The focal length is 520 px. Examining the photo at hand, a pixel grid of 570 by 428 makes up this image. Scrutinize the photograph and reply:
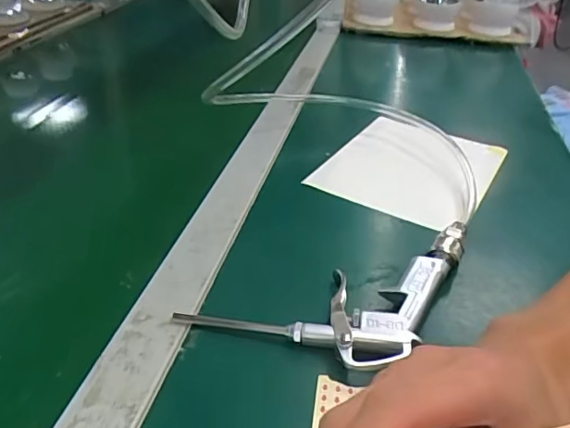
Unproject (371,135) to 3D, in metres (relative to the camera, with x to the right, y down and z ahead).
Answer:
(0.093, -0.084, 0.556)

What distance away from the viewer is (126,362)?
295 mm

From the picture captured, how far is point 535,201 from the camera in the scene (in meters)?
0.661

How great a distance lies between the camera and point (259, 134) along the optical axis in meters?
0.545

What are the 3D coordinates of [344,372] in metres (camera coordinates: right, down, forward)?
(0.035, 0.092, 0.299)

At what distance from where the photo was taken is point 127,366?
0.293 meters

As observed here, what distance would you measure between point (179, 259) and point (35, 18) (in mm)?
761

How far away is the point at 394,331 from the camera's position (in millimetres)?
304

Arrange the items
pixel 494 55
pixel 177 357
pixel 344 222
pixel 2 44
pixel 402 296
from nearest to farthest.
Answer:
pixel 177 357
pixel 402 296
pixel 344 222
pixel 2 44
pixel 494 55

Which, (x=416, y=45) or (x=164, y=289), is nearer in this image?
(x=164, y=289)

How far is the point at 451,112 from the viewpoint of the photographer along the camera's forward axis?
0.921 meters

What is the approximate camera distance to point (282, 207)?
426 millimetres

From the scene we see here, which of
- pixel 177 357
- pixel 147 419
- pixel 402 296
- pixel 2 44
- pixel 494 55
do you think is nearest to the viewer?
pixel 147 419

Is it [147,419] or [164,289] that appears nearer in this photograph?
[147,419]

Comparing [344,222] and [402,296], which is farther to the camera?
[344,222]

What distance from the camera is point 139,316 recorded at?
32.6 centimetres

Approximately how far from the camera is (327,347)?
30.6 centimetres

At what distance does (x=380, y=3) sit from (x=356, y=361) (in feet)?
2.412

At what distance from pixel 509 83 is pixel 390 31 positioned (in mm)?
224

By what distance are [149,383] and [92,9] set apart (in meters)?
0.895

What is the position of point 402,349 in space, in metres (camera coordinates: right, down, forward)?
(0.067, 0.078, 0.295)

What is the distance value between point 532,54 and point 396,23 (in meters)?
1.086

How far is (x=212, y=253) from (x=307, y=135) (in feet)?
0.791
